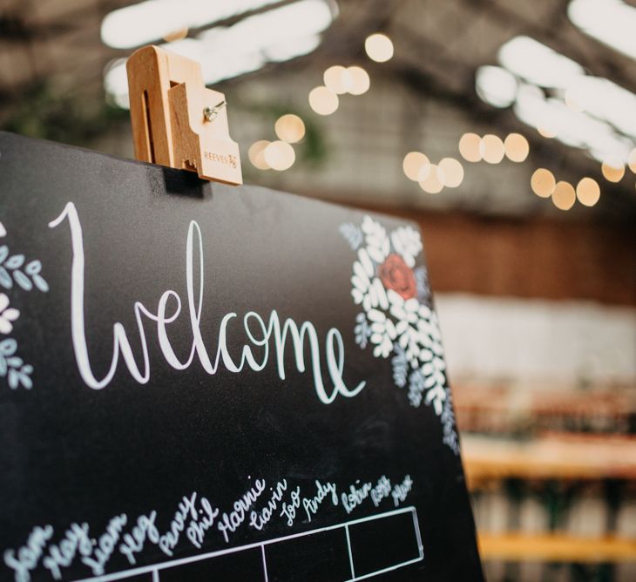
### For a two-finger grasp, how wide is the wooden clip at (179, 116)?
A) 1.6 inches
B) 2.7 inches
B

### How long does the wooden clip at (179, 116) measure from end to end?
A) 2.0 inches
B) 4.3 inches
B

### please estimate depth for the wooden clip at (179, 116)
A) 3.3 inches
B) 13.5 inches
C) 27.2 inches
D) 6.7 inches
C

